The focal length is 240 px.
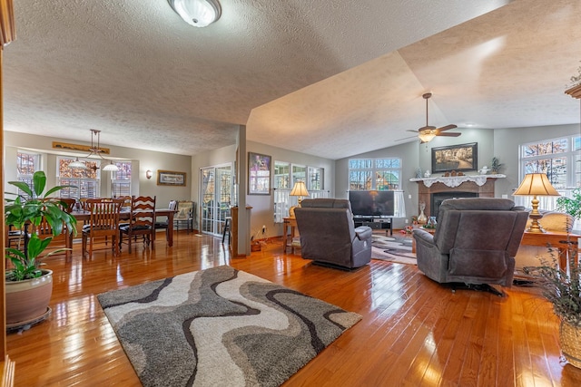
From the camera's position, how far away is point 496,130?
6.33 m

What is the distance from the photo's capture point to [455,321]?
2.08 metres

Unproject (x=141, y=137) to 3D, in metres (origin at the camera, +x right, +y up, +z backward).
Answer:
(-3.27, 1.23, -5.28)

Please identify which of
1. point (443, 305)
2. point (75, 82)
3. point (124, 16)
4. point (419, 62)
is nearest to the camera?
point (124, 16)

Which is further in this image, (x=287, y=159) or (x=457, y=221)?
(x=287, y=159)

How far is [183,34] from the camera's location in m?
2.15

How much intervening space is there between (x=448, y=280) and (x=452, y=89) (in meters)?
3.33

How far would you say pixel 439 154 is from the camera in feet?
23.4

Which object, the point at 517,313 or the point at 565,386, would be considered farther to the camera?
the point at 517,313

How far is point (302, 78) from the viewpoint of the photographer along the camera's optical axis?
2.93 m

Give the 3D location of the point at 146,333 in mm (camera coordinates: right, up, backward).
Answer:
(-1102, -1071, -1846)

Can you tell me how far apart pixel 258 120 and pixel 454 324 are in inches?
161

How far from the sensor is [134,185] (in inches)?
251

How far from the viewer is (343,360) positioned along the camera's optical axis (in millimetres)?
1582

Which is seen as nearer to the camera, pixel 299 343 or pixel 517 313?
pixel 299 343

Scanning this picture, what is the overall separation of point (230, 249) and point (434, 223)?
3.80 metres

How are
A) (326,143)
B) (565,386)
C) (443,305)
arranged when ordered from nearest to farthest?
(565,386) < (443,305) < (326,143)

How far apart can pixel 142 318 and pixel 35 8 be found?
2568 millimetres

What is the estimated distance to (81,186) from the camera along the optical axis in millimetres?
5805

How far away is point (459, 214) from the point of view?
2.58 meters

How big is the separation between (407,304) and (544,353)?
94cm

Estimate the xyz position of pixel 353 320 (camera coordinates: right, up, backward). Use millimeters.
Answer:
(540, -1088, -2062)

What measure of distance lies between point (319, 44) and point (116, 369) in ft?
9.79
